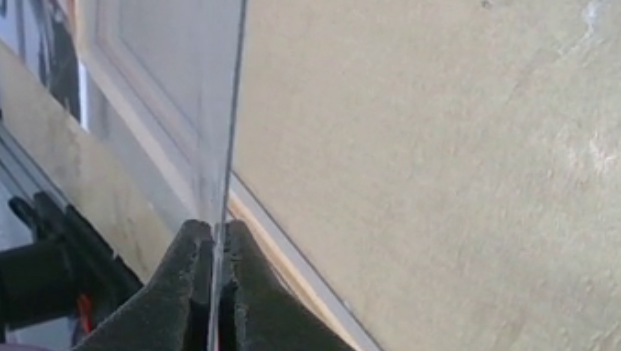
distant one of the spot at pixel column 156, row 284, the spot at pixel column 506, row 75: The spot at pixel column 506, row 75
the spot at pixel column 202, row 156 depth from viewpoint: 39.4 cm
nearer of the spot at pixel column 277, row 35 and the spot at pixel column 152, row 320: The spot at pixel column 152, row 320
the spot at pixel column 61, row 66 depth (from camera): 55.2 cm
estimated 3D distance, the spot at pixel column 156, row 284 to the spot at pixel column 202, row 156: 29.0 cm
